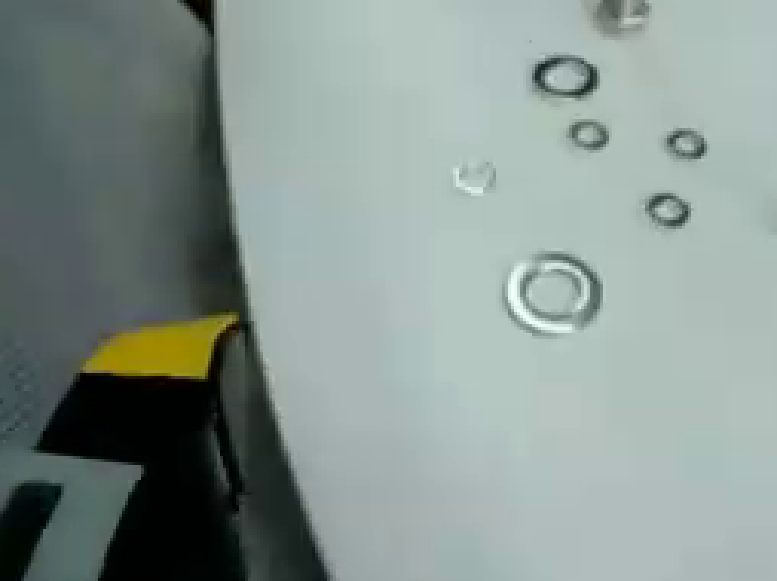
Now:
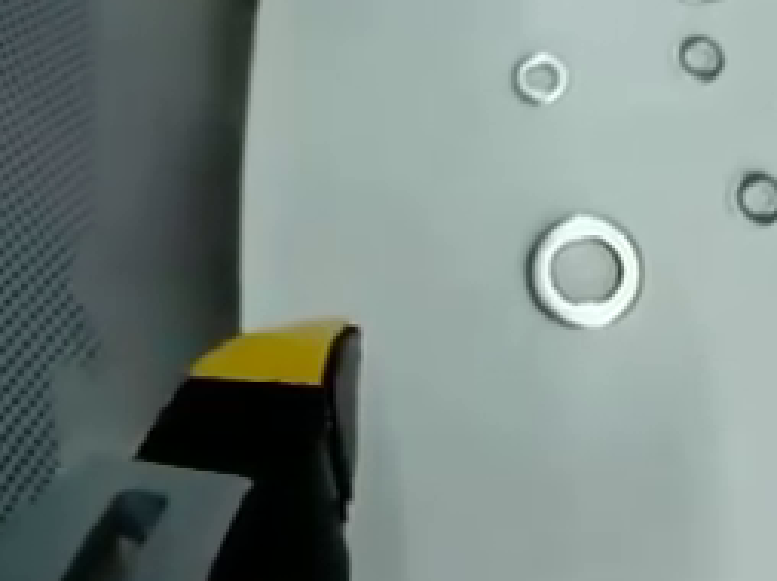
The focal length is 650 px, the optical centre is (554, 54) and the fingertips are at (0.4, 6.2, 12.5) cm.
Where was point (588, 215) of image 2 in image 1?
[540, 256]
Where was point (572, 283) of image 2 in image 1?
[546, 304]
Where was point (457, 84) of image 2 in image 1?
[406, 195]
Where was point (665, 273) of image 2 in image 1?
[614, 280]
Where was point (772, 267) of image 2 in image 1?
[696, 253]
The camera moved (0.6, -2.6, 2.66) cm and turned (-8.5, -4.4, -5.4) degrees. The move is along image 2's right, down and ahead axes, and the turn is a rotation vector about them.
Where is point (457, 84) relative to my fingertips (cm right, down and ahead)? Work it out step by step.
Same point in image 1: (406, 195)
Lens distortion: small
Without the rotation = (406, 195) rotated by (8.5, 4.4, 5.4) degrees = (452, 84)
Shift in x = 452 - 457 = -5 px, too small to triangulate
Depth ≈ 22.8 cm
Right of the camera = (x - centre x) × depth / focal length = (457 - 554) × 22.8 / 650 = -3.4 cm
Down from the camera = (y - centre y) × depth / focal length = (84 - 54) × 22.8 / 650 = 1.1 cm
Offset = (right, down, depth) - fingertips = (-3.4, 1.1, 22.8) - (0.4, 6.2, 12.5) = (-3.8, -5.1, 10.3) cm
If I closed now, would that point be between the fingertips? no
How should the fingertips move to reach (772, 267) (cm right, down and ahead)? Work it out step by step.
Same point in image 1: (696, 253)
Lens distortion: significant, but it mostly cancels in the depth
Without the rotation = (696, 253) rotated by (8.5, 4.4, 5.4) degrees = (729, 169)
Shift in y = 169 - 267 = -98 px
Pixels from centre = 169 - 54 = 115 px
Depth = (focal length × move down - pixels from centre × move ahead) / shift = (650 × (-2.6) - 115 × 2.66) / (-98) = (-1690 - 305.9) / (-98) = -1995.9 / (-98) = 20.4 cm
Right of the camera ≈ 7.4 cm
Down from the camera ≈ 7.3 cm
Offset = (right, down, depth) - fingertips = (7.4, 7.3, 20.4) - (0.4, 6.2, 12.5) = (7.0, 1.1, 7.9) cm
If I closed now, would that point be between the fingertips? no
